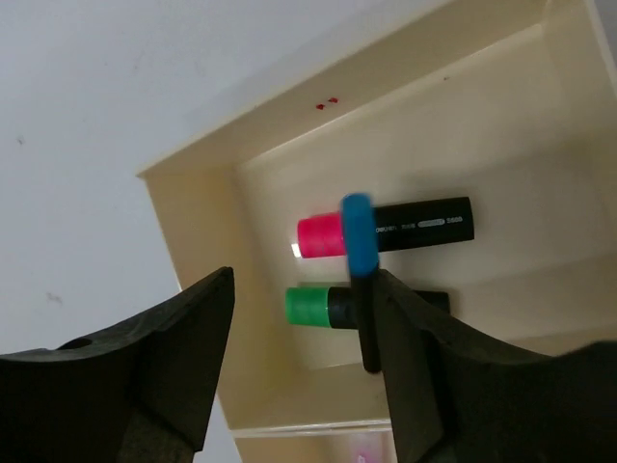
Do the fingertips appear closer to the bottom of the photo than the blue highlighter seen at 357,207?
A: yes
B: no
A
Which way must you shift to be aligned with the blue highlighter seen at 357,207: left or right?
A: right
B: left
A
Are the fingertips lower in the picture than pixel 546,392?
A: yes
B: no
B
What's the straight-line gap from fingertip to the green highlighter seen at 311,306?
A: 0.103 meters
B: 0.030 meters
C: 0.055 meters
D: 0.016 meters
A
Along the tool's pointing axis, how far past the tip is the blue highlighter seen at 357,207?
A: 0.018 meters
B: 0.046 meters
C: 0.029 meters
B
